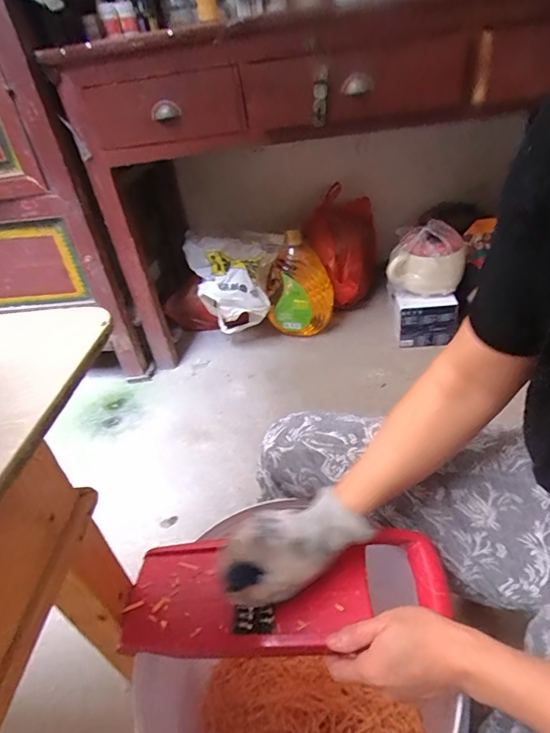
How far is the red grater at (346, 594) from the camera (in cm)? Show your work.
Edge pixels: (124, 607), (449, 586)
Real size ≈ 31.8 cm
Size in pixels = √((449 − 124)² + (607 − 586)²) = 326 px
Focal length ≈ 430 px
Depth = focal length × real size / size in pixels = 430 × 31.8 / 326 = 41.9 cm
